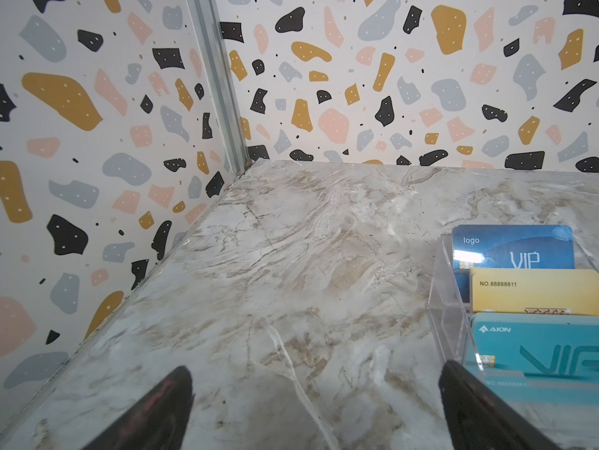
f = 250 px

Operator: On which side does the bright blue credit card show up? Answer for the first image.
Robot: Right
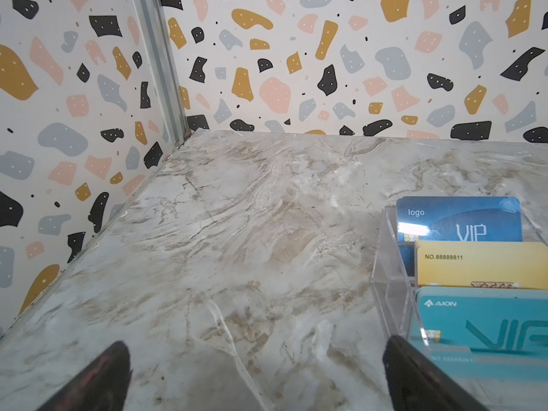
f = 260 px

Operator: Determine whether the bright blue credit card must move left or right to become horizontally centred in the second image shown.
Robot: Left
